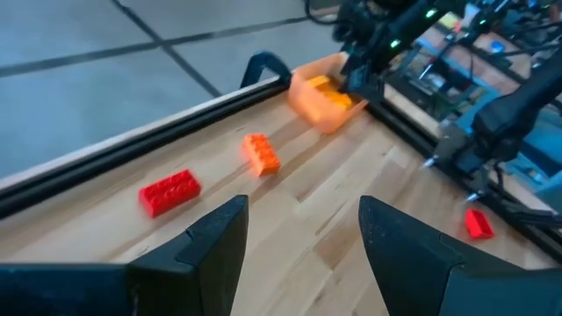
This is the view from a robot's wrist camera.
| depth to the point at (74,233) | 27.7 cm |
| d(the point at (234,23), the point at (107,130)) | 166.6 cm |
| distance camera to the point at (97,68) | 160.0 cm |
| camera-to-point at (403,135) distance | 61.2 cm |
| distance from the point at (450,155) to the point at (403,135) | 10.0 cm |
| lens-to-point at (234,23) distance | 255.6 cm |
